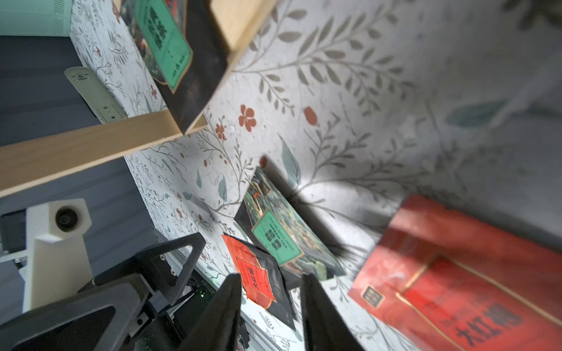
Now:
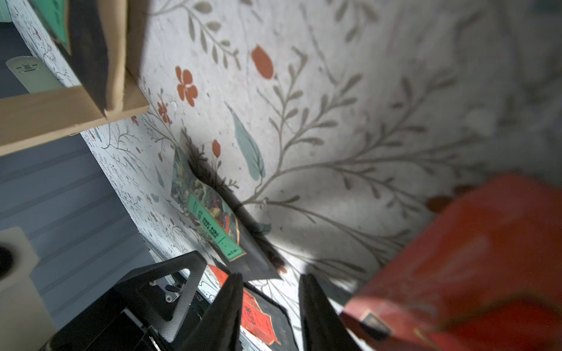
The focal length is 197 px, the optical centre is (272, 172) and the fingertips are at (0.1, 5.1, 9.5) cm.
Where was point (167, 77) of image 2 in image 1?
[232, 109]
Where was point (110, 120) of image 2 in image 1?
[183, 135]
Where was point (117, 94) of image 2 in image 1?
[196, 119]
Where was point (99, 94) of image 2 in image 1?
[187, 121]
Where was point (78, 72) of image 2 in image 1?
[171, 103]
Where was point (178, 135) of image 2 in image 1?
[230, 149]
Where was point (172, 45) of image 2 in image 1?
[242, 91]
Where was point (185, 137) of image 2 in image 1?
[235, 151]
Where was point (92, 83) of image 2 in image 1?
[184, 113]
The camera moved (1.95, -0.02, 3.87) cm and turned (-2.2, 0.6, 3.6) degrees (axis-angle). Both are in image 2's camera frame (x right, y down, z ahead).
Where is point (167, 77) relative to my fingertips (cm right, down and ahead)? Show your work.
In image 1: (232, 109)
Lens distortion: small
Corrected for the turn = (232, 109) rotated by (2.2, -0.6, -3.6) degrees = (225, 103)
Shift in x = 225 − 167 = 58 px
Pixels from centre = 225 − 272 = -47 px
Depth = (focal length × move right − pixels from centre × move ahead) ÷ shift = (197 × 1.95 − (-47) × 3.87) ÷ 58 = (384.15 − (-181.89)) ÷ 58 = 566.04 ÷ 58 = 9.8 cm
Right of the camera ≈ -5.2 cm
Down from the camera ≈ -4.4 cm
Offset = (right, down, depth) − fingertips = (-5.2, -4.4, 9.8) − (0.1, 5.1, 9.5) = (-5.3, -9.5, 0.3) cm
If I closed now, would that point be between the fingertips? no
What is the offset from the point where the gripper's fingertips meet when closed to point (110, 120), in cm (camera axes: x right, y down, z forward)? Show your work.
In image 1: (183, 135)
Lens distortion: small
Corrected for the turn = (183, 135) rotated by (2.2, -0.6, -3.6) degrees = (177, 133)
Shift in x = 177 − 110 = 67 px
Pixels from centre = 177 − 272 = -95 px
Depth = (focal length × move right − pixels from centre × move ahead) ÷ shift = (197 × 1.95 − (-95) × 3.87) ÷ 67 = (384.15 − (-367.65)) ÷ 67 = 751.8 ÷ 67 = 11.2 cm
Right of the camera ≈ -9.2 cm
Down from the camera ≈ -2.7 cm
Offset = (right, down, depth) − fingertips = (-9.2, -2.7, 11.2) − (0.1, 5.1, 9.5) = (-9.3, -7.8, 1.7) cm
If I closed now, would that point be between the fingertips? no
